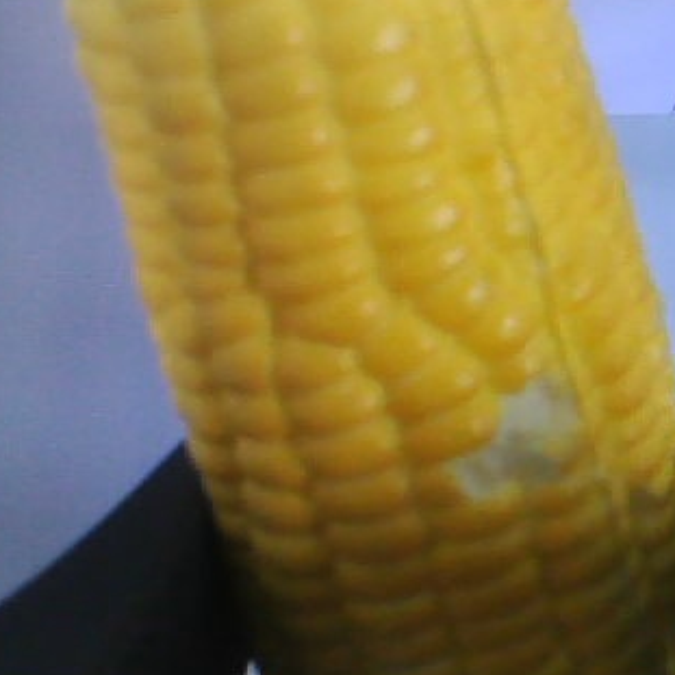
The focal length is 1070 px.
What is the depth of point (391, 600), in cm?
8.8
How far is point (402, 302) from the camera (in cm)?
8.4
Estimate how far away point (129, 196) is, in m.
0.09
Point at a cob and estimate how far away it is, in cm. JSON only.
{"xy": [396, 283], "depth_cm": 8.4}
